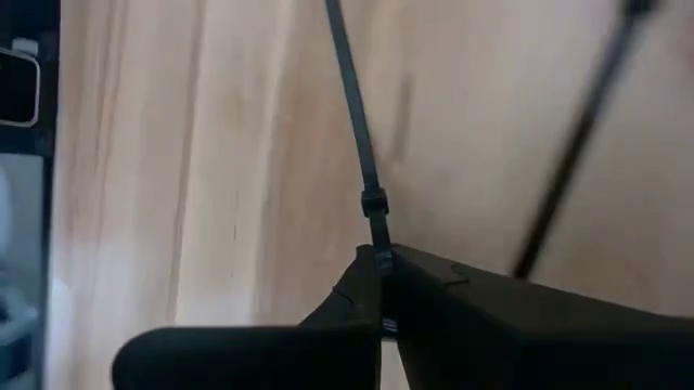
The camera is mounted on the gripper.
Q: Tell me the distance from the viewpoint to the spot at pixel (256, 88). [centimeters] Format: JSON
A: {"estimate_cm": 14}
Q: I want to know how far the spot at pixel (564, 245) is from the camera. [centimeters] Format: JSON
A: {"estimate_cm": 9}
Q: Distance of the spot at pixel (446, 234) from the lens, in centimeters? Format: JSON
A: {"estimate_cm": 11}
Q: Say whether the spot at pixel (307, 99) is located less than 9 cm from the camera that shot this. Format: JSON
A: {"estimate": false}
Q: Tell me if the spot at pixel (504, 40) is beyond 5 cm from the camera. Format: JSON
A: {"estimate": true}
